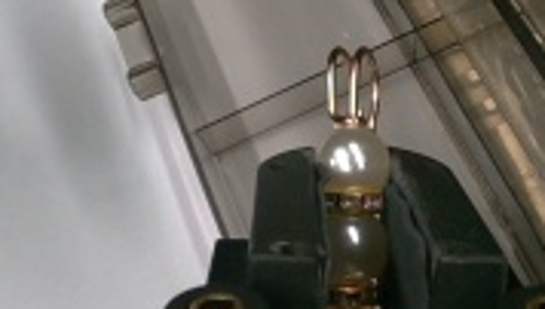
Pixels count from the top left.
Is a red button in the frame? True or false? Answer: False
Give a pixel on a pearl hairpin, and its distance along the optical axis in metres. Answer: (x=347, y=246), 0.090 meters
